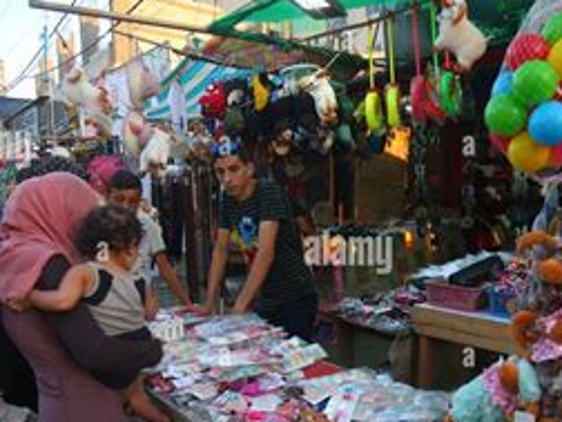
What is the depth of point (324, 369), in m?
2.458
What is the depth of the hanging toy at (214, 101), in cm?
478.5
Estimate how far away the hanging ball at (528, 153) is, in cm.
202.9
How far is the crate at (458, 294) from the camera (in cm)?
326.5
